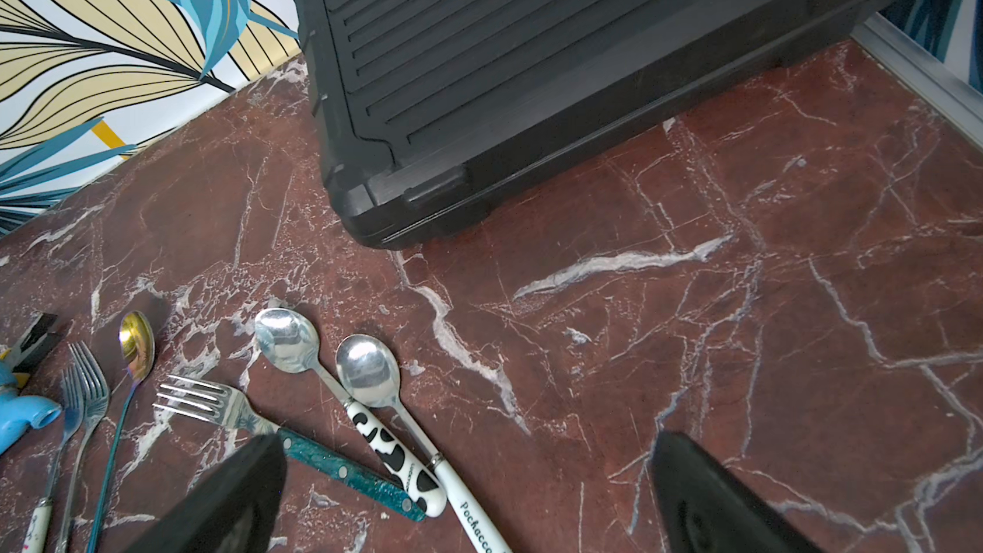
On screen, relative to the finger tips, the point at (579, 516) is lower.
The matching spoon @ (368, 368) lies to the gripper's left.
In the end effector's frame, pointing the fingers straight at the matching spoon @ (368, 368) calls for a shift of 6.4 centimeters left and 9.9 centimeters down.
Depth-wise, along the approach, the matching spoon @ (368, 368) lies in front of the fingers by 12.4 centimeters.
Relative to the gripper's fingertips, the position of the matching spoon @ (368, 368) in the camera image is higher.
